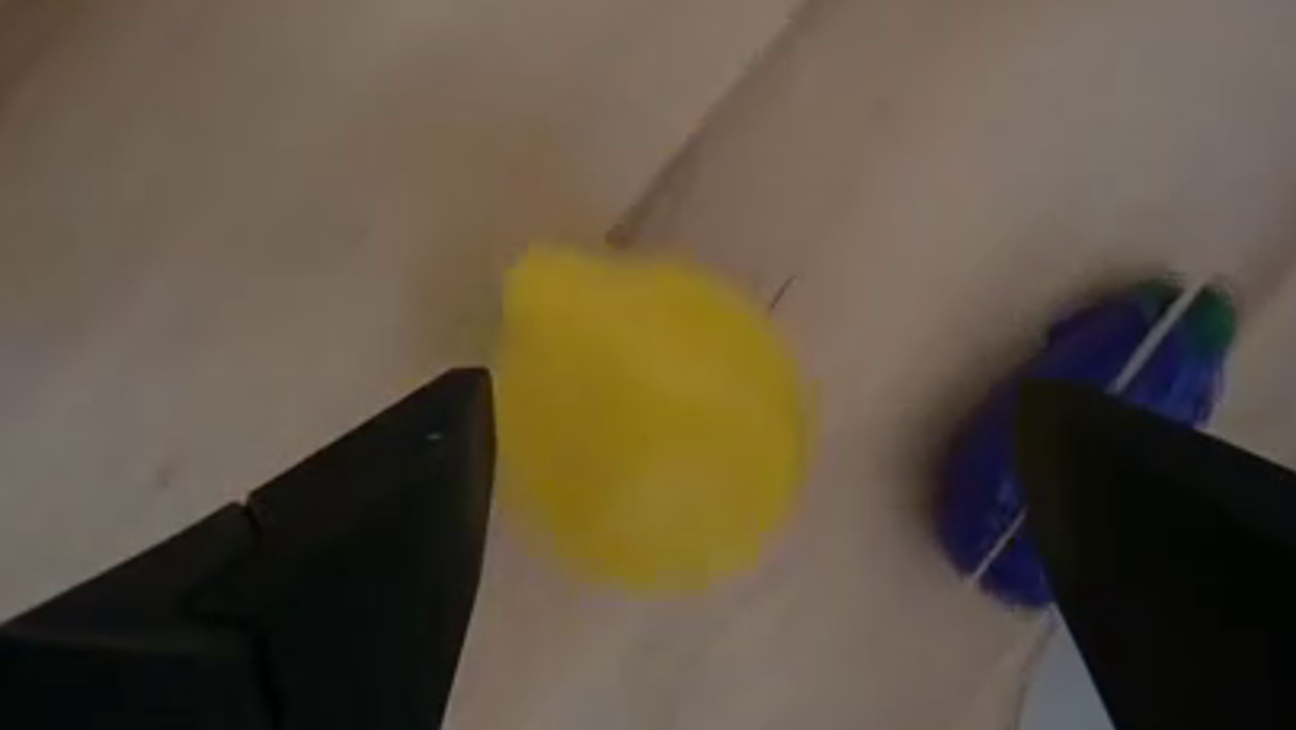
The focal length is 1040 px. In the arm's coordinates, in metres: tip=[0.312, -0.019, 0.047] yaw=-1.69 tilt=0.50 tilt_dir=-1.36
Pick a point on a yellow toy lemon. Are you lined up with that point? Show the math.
Yellow toy lemon: pixel (644, 369)
Where the gripper would land: (594, 330)
Error right in the picture ~ 0.007 m
Error up in the picture ~ -0.006 m
Picture right, in the arm's axes = (cos(yaw), sin(yaw)) = (cos(-1.69), sin(-1.69)) = (-0.119, -0.993)
Picture up, in the arm's axes = (-sin(yaw), cos(yaw)) = (0.993, -0.119)
Move = error right * picture right + error up * picture up = 0.007 * (-0.119, -0.993) + (-0.006) * (0.993, -0.119) = (-0.007, -0.006) m
New position = tip + move = (0.312, -0.019) + (-0.007, -0.006) = (0.305, -0.025) m
Distance to move = sqrt((-0.007)**2 + (-0.006)**2) = 0.009 m
Lined up (within 0.02 m)? 0.009 < 0.02, so yes
